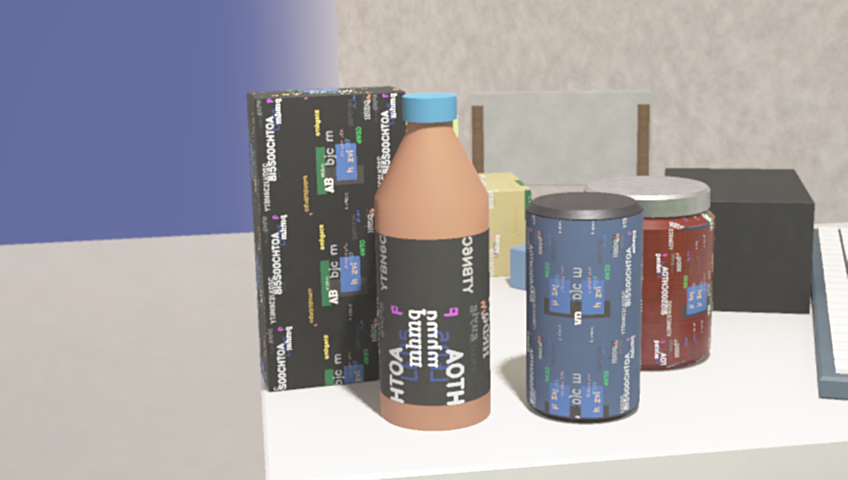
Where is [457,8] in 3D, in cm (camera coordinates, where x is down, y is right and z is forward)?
(-102.3, 14.8, 534.4)

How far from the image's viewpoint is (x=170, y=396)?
332.9cm

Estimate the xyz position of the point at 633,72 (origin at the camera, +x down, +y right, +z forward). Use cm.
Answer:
(-63.4, 79.3, 457.6)

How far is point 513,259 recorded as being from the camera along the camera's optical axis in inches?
38.20

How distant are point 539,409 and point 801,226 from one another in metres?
0.29

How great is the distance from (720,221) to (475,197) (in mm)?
293

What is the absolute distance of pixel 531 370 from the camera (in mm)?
692

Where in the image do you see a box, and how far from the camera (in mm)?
(319, 229), 729 mm

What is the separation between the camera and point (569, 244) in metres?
0.66

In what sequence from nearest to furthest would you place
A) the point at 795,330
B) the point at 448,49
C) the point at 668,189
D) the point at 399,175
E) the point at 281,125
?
the point at 399,175 < the point at 281,125 < the point at 668,189 < the point at 795,330 < the point at 448,49

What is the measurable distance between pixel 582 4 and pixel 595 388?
4219mm

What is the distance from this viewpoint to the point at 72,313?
418.8cm

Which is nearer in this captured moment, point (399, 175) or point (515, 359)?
point (399, 175)

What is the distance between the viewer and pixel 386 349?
2.226 ft

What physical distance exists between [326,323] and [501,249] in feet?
0.98

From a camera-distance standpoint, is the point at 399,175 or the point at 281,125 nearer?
the point at 399,175

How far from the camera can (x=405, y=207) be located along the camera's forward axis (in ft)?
2.13

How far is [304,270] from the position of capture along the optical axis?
2.402 feet
